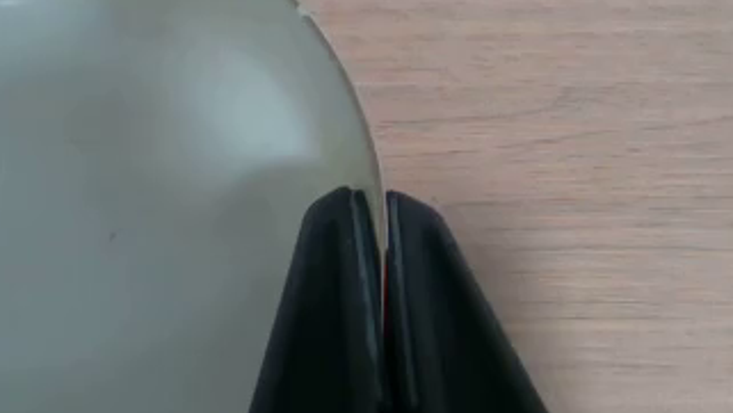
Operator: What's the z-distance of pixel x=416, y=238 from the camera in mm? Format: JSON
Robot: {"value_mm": 103}
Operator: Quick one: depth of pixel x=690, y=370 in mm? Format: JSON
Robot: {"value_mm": 124}
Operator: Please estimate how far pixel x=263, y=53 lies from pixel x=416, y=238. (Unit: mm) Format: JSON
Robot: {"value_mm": 55}
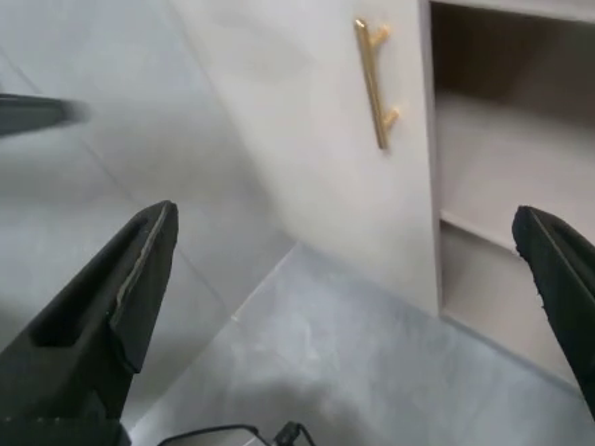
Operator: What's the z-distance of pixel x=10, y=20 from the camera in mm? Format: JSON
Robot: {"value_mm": 521}
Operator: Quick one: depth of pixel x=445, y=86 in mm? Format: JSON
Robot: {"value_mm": 698}
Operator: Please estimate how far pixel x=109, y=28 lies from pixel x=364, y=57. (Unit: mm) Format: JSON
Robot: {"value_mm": 391}
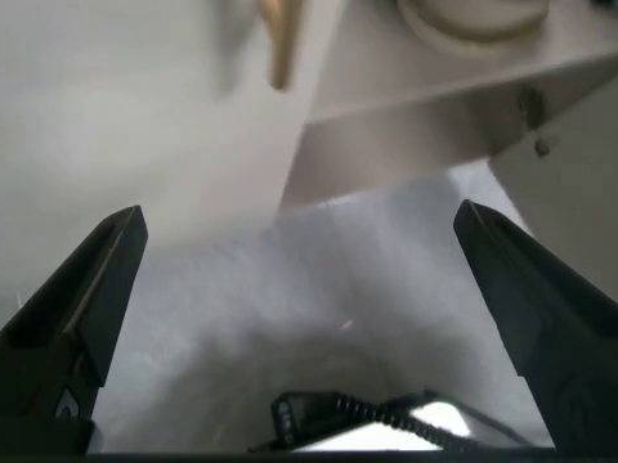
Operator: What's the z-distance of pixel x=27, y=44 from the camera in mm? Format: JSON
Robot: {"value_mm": 157}
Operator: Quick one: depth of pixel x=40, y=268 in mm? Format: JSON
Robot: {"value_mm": 466}
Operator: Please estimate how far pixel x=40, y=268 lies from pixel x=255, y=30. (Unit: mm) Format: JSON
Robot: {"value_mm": 414}
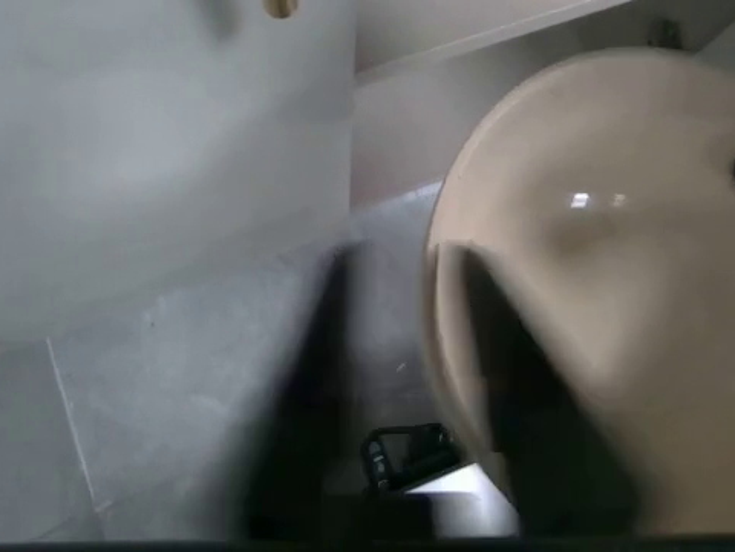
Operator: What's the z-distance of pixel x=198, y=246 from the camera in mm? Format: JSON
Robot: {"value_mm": 460}
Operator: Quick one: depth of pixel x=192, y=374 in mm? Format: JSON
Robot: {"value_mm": 665}
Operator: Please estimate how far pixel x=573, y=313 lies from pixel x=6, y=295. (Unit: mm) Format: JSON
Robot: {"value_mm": 419}
